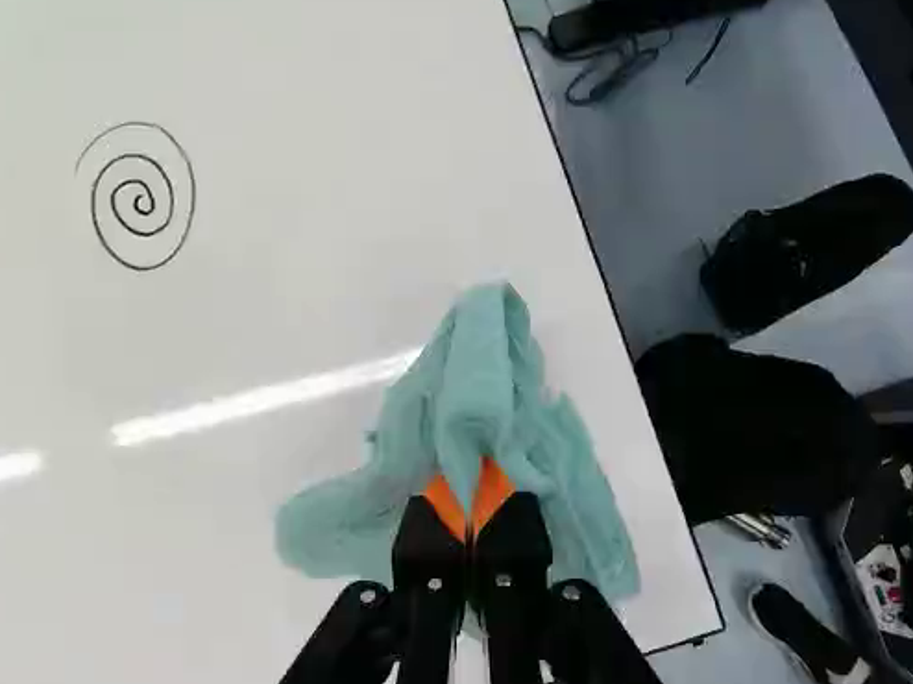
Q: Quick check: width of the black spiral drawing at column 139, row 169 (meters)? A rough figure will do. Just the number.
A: 0.07
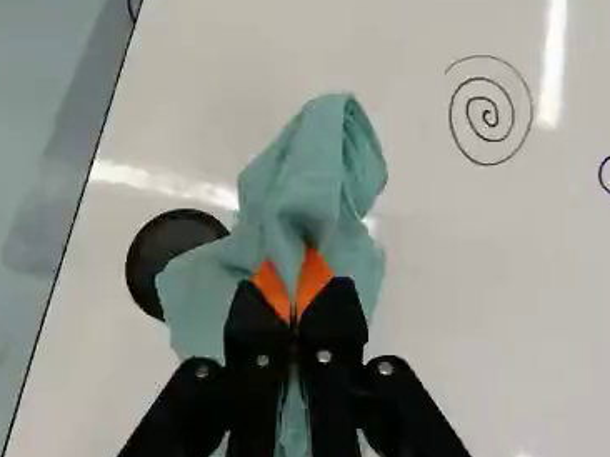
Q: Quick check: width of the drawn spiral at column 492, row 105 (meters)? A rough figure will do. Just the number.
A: 0.07
